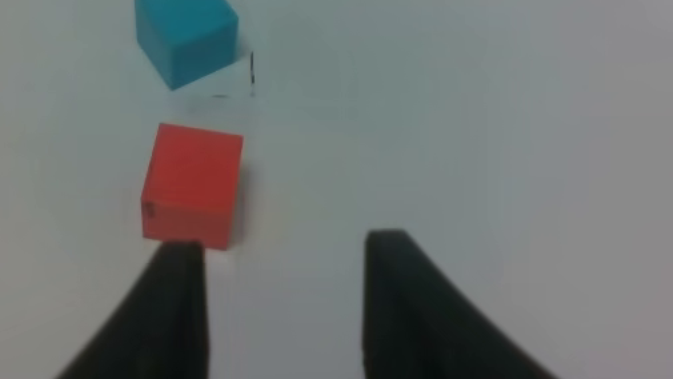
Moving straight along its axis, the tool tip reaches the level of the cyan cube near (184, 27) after twenty-nine centimetres.
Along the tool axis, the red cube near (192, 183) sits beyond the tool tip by twenty-two centimetres.
